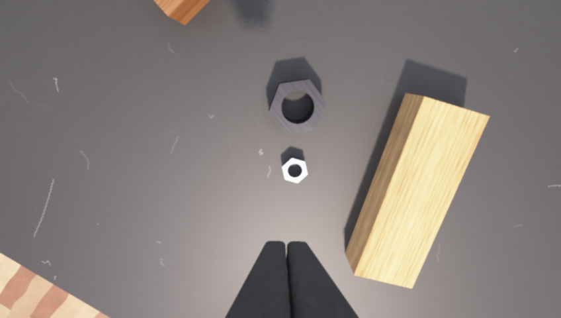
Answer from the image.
- the nut @ [297, 175] distance from viewpoint (cm): 22.7
- the spot at pixel [404, 173] camera range (cm): 20.5
- sensor-to-block @ [413, 189] distance (cm): 20.8
- depth reading for the spot at pixel [555, 60] (cm): 21.7
- the spot at pixel [101, 134] vs the spot at pixel [440, 265] nearer camera: spot at pixel [101, 134]
- the spot at pixel [144, 273] depth (cm): 24.9
- distance from the block @ [413, 189] to the nut @ [297, 175] (cm): 7.6
